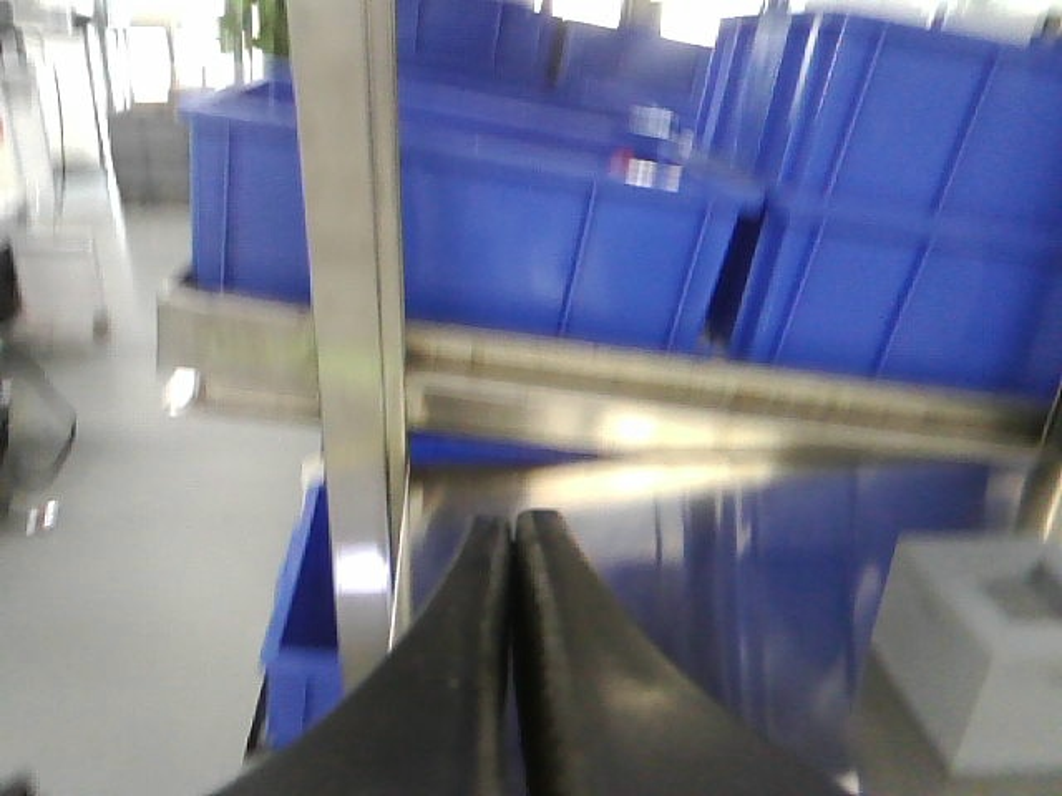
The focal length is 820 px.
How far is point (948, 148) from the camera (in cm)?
67.8
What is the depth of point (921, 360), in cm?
75.5
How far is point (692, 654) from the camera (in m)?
0.483
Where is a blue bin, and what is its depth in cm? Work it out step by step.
Position in the image: (868, 291)
Edge pixels: (893, 378), (914, 218)
Size in pixels = √((914 - 893)² + (378 - 218)²) = 161 px
Actual size ≈ 14.9 cm
Depth = focal length · actual size / size in pixels = 820 · 14.9 / 161 = 75.9 cm
